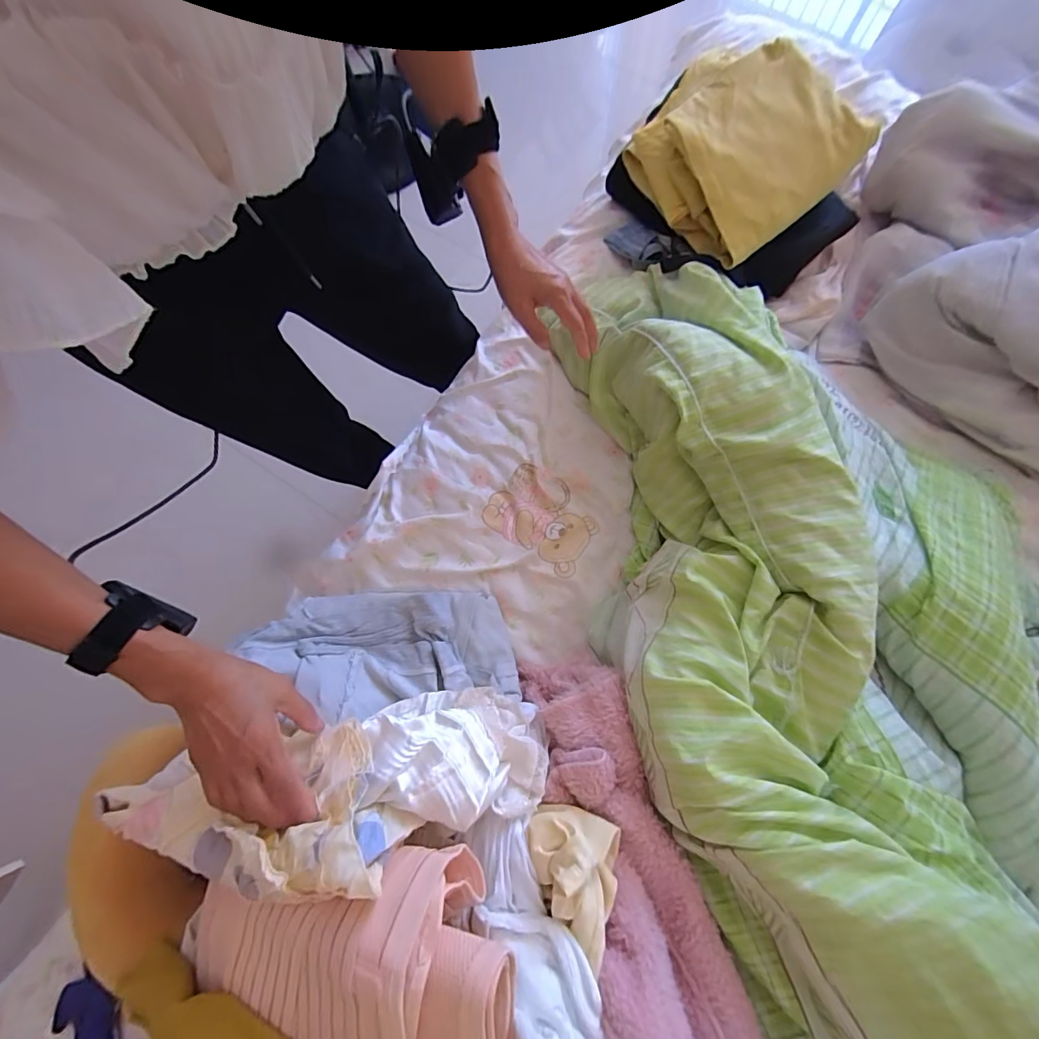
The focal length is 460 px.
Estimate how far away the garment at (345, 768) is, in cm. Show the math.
Endpoints: (112, 829), (540, 727)
Actual span ≈ 37.6 cm
Apparent span = sqrt((540 - 112)^2 + (829 - 727)^2) = 440 px
Depth = focal length * actual span / apparent span = 460 * 37.6 / 440 = 39.3 cm
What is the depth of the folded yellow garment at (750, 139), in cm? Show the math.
Endpoints: (817, 65), (666, 224)
Actual span ≈ 27.9 cm
Apparent span = sqrt((817 - 666)^2 + (224 - 65)^2) = 219 px
Depth = focal length * actual span / apparent span = 460 * 27.9 / 219 = 58.6 cm
